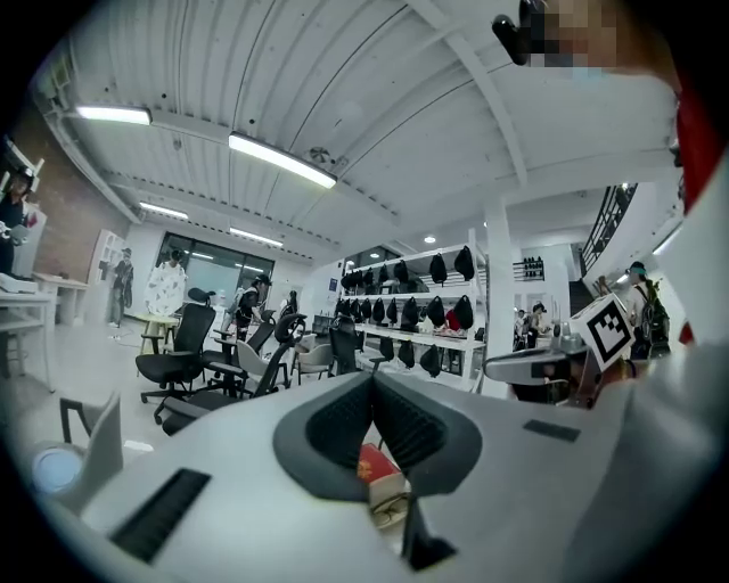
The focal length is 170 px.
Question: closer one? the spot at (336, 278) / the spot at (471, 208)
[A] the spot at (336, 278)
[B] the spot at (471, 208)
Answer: B

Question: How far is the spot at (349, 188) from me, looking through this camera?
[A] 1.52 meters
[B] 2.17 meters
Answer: B

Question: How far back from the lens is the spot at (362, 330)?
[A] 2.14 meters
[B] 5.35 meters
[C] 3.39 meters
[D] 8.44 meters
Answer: A

